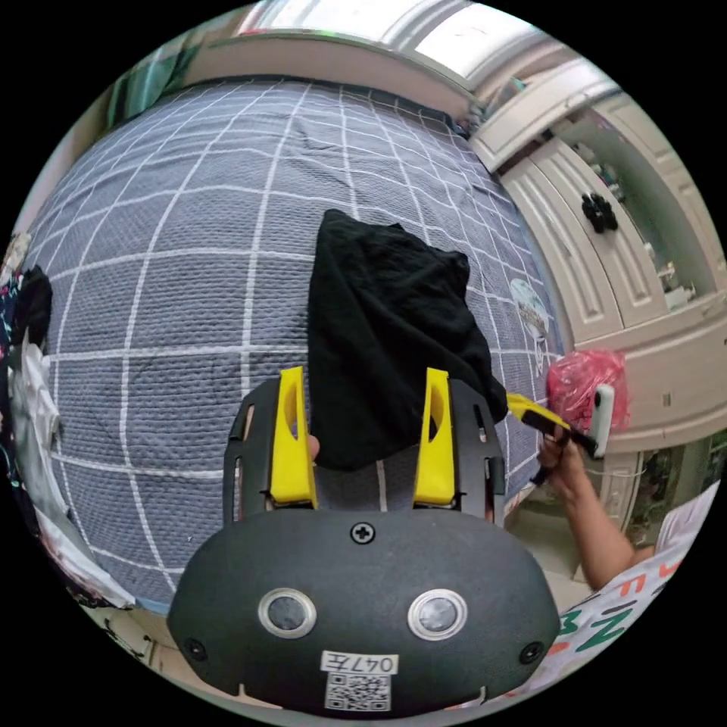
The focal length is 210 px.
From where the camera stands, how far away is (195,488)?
18.5 cm

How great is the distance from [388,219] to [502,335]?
397mm

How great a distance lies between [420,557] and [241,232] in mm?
405

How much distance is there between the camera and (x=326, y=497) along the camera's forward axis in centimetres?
25.5

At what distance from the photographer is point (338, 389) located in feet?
0.812

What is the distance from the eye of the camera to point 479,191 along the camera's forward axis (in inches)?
26.28

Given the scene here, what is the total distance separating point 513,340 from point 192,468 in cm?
72.6

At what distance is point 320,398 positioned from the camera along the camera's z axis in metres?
0.237

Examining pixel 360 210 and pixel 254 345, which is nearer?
pixel 254 345

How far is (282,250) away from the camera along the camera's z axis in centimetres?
28.8

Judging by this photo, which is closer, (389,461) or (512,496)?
(389,461)

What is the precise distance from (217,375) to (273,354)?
0.077 metres

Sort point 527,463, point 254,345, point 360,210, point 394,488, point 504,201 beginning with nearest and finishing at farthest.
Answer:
point 254,345 < point 394,488 < point 360,210 < point 527,463 < point 504,201

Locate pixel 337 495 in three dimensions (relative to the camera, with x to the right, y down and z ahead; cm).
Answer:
(-3.9, 17.4, 26.3)

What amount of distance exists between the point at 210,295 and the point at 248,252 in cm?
8.8

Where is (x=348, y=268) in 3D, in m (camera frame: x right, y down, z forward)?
(-0.024, -0.141, 0.279)

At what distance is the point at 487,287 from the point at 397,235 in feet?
1.098

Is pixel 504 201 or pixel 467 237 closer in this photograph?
pixel 467 237

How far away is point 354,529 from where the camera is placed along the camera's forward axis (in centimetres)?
4.8

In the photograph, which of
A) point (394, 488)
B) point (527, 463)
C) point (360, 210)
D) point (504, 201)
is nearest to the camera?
point (394, 488)

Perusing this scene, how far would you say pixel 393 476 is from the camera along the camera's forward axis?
305mm

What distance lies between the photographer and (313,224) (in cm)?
32.2

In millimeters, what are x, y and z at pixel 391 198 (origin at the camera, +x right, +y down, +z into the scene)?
(61, -410, 413)
